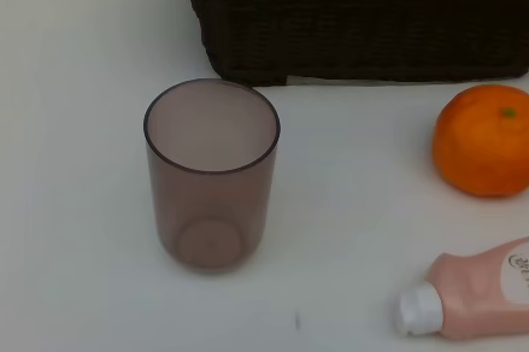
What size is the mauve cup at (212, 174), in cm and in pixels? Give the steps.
Physical span ≈ 10.9 cm
Edges: (212, 80), (212, 270)
Span in the image = 270 - 80 = 190 px
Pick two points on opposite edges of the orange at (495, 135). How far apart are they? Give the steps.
Physical span ≈ 7.1 cm
Edges: (495, 84), (495, 195)
Span in the image = 195 - 84 = 111 px
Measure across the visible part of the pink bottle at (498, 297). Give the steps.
Physical span ≈ 4.8 cm
Edges: (489, 250), (506, 333)
Span in the image = √((506 - 489)² + (333 - 250)²) = 85 px
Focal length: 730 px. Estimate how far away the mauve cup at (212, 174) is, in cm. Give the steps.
Depth = focal length · physical span / span in the image = 730 · 10.9 / 190 = 41.9 cm
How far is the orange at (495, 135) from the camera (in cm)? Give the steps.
Depth = focal length · physical span / span in the image = 730 · 7.1 / 111 = 46.7 cm
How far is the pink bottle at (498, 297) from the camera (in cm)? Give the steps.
Depth = focal length · physical span / span in the image = 730 · 4.8 / 85 = 41.2 cm
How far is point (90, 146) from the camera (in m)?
0.503
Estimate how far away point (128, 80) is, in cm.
54.1
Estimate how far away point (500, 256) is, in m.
0.417
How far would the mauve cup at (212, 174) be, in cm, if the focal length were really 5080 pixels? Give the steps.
Depth = focal length · physical span / span in the image = 5080 · 10.9 / 190 = 291.4 cm
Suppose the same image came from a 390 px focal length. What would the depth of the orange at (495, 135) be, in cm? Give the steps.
Depth = focal length · physical span / span in the image = 390 · 7.1 / 111 = 24.9 cm
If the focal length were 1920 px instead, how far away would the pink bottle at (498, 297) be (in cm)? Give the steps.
Depth = focal length · physical span / span in the image = 1920 · 4.8 / 85 = 108.4 cm
